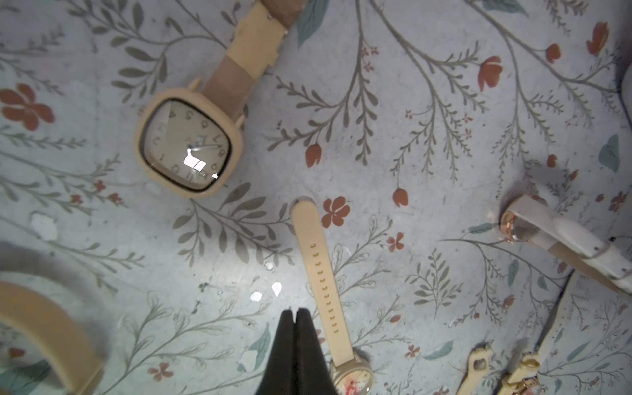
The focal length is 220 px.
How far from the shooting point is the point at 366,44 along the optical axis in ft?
0.314

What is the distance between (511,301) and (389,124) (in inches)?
6.95

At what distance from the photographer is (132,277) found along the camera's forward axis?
0.334 feet

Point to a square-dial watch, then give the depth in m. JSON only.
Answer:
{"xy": [188, 143], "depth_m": 0.081}

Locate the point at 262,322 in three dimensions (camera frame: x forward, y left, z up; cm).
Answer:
(12.6, 2.2, -6.7)

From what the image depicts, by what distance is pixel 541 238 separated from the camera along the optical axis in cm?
13.8

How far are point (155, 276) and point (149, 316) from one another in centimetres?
2.2

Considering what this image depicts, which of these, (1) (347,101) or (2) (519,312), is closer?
(1) (347,101)

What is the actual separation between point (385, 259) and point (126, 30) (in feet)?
0.506

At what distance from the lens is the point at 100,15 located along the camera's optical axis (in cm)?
7.4

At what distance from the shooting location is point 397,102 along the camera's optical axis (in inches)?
4.19

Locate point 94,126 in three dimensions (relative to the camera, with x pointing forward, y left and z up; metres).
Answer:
(0.082, 0.077, 0.024)

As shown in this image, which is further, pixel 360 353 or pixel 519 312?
pixel 519 312

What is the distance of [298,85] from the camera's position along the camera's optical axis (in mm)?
94

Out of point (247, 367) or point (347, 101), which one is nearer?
point (347, 101)

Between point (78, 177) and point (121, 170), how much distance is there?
15 millimetres

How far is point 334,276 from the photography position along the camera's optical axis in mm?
128

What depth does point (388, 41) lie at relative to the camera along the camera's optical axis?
0.097 m
